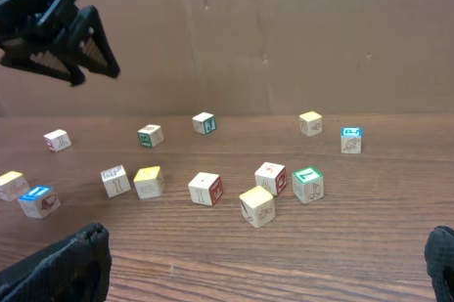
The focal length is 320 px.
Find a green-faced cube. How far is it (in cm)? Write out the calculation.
Location: (307, 176)
Opposite edges: (303, 168), (313, 200)
Span in the image = sqrt((313 - 303)**2 + (200 - 168)**2) = 34 px
Physical span ~ 4.1 cm
Depth = focal length * physical span / span in the image = 320 * 4.1 / 34 = 38.6 cm
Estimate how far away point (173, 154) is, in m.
0.54
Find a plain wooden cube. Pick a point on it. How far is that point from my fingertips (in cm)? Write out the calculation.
Where the fingertips would meet: at (274, 241), depth ~ 9.5 cm
Plain wooden cube: at (256, 198), depth ~ 36.3 cm
Ahead = object depth - fingertip depth = 36.3 - 9.5 = 26.8 cm
Right of the fingertips ~ -2.1 cm
Down from the fingertips ~ 5.0 cm
Distance = sqrt(ahead**2 + right**2 + down**2) = sqrt(26.8**2 + (-2.1)**2 + 5.0**2) = 27.3 cm
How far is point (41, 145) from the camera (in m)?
0.64
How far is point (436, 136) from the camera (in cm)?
50.5
